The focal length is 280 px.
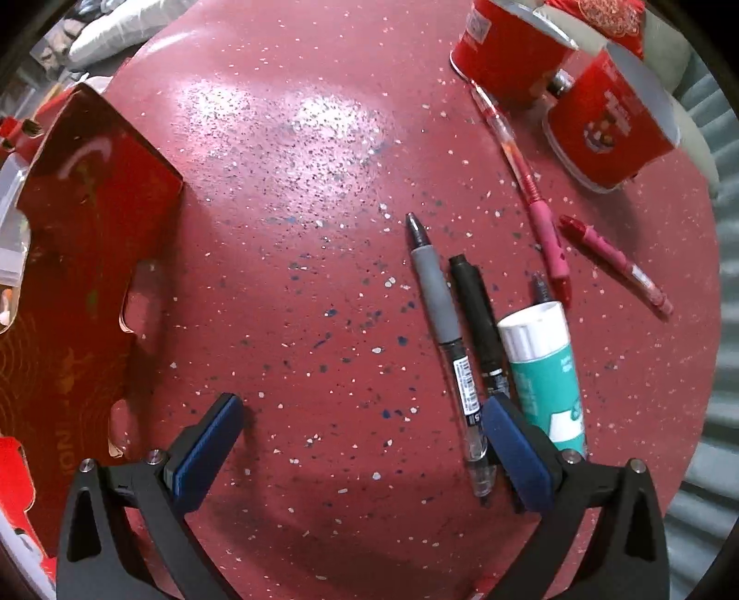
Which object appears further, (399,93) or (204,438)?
(399,93)

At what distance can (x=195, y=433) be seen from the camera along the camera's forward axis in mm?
79

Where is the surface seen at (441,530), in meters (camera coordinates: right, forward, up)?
(0.042, 0.115, -0.115)

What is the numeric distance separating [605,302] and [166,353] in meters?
0.241

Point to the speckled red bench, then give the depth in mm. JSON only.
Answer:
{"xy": [287, 194], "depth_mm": 119}

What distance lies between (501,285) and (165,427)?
18.2cm

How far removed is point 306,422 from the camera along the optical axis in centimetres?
11.5

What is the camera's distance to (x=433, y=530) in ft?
0.377

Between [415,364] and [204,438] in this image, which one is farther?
[415,364]

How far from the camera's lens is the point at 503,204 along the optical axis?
0.400 ft

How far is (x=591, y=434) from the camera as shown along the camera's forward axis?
12.0 centimetres

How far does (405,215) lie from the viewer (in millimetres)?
119

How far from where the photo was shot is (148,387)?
11.3 centimetres

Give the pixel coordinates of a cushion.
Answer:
(665, 41)

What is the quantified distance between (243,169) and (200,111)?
0.219 feet

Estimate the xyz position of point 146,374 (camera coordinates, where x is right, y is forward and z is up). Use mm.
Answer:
(-112, 113, -30)

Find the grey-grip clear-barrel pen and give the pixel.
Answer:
(445, 333)

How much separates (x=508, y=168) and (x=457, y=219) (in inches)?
1.91

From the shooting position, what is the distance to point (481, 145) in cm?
12.3
